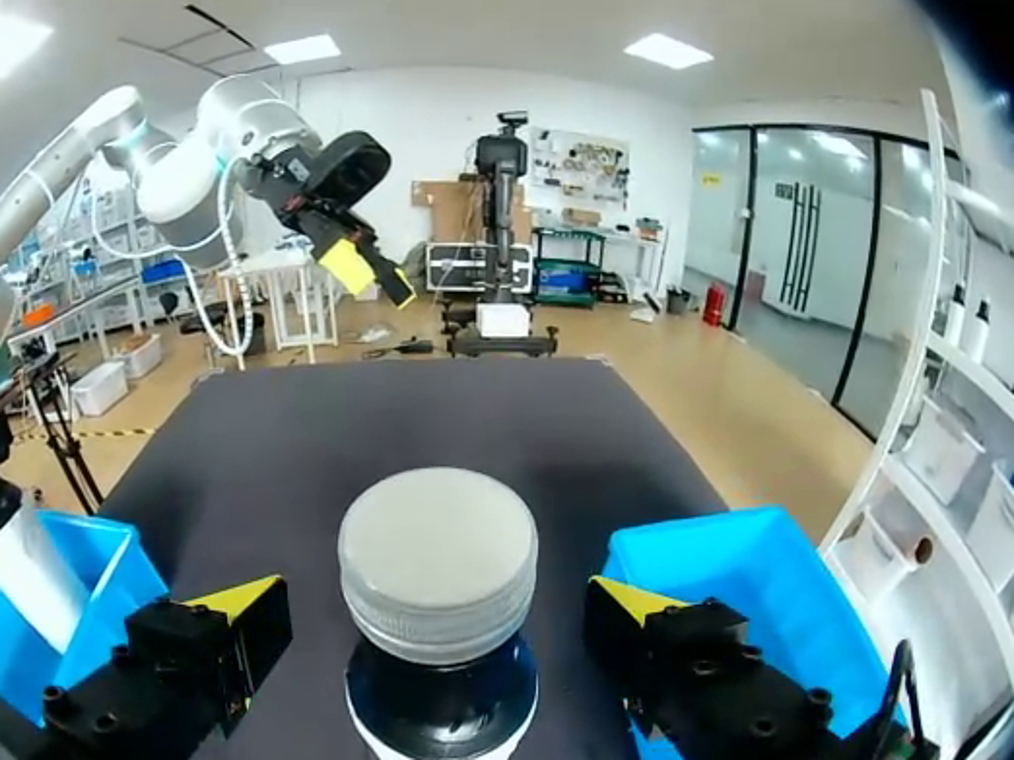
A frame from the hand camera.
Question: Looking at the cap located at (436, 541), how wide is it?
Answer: I'd estimate 3.7 cm.

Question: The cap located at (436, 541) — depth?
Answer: I'd estimate 7.8 cm.

